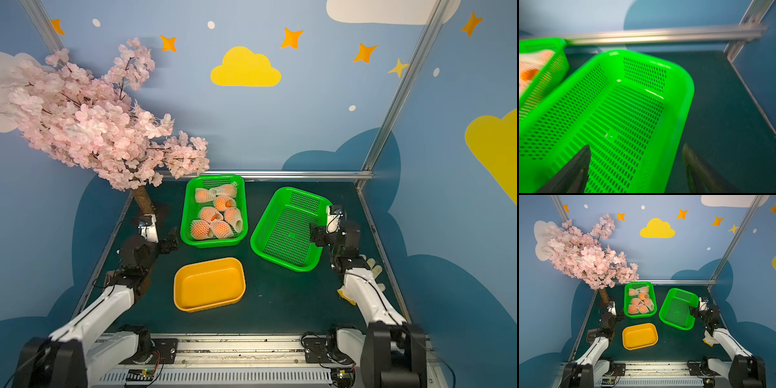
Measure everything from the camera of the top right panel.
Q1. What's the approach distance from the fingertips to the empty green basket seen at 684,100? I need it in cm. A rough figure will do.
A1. 12 cm.

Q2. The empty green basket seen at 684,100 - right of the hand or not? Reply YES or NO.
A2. YES.

